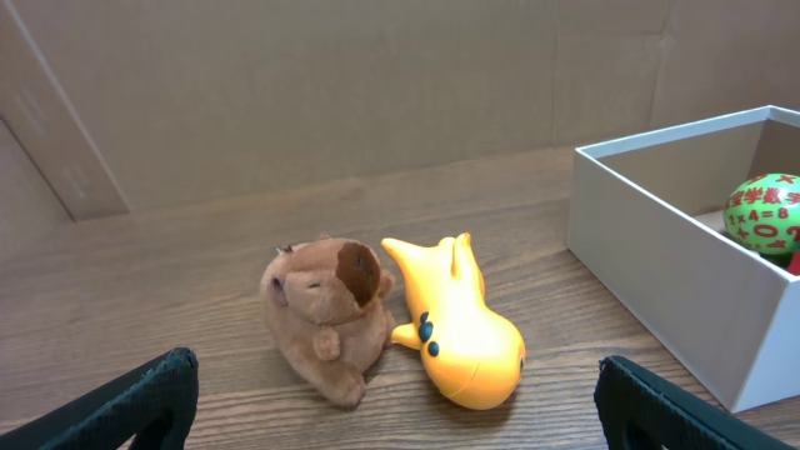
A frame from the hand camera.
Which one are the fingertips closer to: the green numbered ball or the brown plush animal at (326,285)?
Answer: The brown plush animal
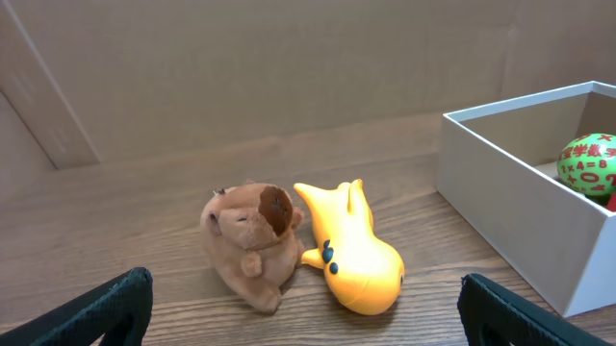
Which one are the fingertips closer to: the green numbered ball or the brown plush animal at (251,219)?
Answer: The brown plush animal
